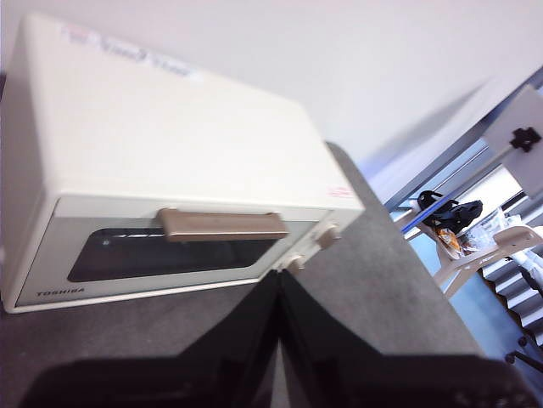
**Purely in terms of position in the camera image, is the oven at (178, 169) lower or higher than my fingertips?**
The oven at (178, 169) is higher in the camera image.

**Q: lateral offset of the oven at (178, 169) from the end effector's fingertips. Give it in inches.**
Around 3.3 in left.

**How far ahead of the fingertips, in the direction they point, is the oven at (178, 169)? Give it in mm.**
It's 209 mm.

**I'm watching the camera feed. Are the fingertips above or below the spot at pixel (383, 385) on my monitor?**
The fingertips appear above the spot at pixel (383, 385) in the photo.

